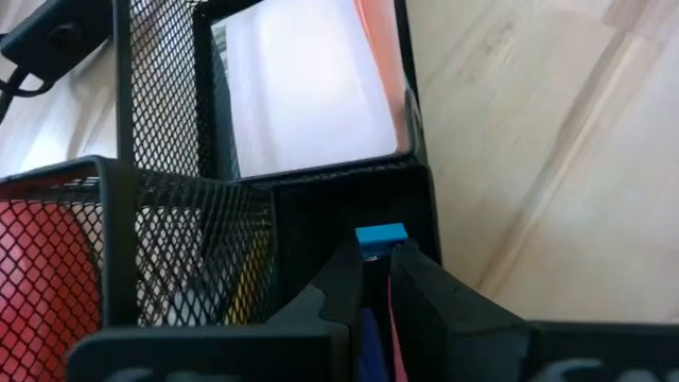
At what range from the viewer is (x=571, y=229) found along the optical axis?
0.411 feet

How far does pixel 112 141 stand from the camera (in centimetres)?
19.1

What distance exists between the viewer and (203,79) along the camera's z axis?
0.544 feet

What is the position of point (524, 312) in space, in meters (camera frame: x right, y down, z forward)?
(0.068, 0.044, 0.128)

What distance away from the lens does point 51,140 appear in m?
0.204

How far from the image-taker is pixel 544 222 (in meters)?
0.128

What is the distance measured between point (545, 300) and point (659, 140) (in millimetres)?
69

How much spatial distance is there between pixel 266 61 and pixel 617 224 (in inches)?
6.08

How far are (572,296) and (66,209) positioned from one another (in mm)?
244

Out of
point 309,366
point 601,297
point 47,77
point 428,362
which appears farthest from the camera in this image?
point 47,77

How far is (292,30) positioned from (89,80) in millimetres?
134

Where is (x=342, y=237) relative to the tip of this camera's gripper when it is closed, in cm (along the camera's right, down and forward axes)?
(-1.0, 0.0, 4.3)

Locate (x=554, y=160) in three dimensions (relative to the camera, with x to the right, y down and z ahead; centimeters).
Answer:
(8.0, -1.3, 12.9)

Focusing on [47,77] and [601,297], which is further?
[47,77]

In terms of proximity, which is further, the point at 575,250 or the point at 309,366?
the point at 575,250

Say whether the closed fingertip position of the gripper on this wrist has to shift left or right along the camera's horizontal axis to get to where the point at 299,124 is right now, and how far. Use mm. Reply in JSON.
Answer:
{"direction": "left", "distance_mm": 29}

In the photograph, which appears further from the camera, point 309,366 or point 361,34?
point 361,34

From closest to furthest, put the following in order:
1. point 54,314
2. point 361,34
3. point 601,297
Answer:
point 601,297, point 361,34, point 54,314

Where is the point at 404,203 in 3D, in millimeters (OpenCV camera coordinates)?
(26, 3, 143)

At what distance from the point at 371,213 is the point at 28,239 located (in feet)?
0.562

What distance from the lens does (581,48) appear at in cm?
12.9

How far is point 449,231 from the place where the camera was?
137mm

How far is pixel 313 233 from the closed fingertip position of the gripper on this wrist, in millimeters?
53

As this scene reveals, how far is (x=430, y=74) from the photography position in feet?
0.473

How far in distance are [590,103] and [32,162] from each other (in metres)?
0.294

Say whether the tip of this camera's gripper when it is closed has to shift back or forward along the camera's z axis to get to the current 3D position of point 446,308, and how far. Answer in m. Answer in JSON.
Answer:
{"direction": "back", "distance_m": 0.046}

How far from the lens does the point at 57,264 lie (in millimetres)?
172
